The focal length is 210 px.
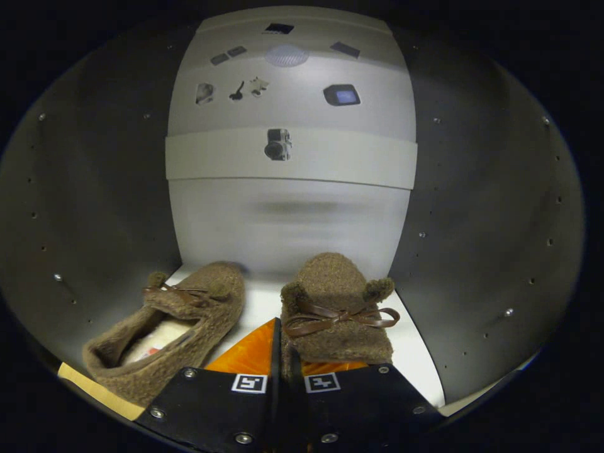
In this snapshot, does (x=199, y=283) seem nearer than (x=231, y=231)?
Yes

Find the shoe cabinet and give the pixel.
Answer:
(429,365)

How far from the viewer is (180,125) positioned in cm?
21.7

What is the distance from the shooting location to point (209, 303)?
0.503 feet

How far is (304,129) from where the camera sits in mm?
228

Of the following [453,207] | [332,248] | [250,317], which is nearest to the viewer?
[453,207]

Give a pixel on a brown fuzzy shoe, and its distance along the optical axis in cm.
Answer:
(171,327), 13.6 cm

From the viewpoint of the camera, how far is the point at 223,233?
278 mm

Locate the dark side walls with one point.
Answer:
[89, 207]

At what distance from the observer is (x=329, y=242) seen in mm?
284

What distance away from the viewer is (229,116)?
218 millimetres

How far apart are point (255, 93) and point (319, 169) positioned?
5.75 inches

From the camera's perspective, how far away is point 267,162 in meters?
0.243

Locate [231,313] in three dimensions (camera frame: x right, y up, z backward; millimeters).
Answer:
(-67, -96, -175)

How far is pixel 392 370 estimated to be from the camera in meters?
0.060

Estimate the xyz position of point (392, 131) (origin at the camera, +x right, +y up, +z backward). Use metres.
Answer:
(0.122, 0.143, -0.226)

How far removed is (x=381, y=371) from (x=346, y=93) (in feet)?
1.006

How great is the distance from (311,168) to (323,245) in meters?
0.121

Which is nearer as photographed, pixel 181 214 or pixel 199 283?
pixel 199 283

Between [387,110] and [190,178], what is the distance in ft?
0.946

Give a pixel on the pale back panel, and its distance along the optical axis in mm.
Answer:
[290, 214], 268 mm
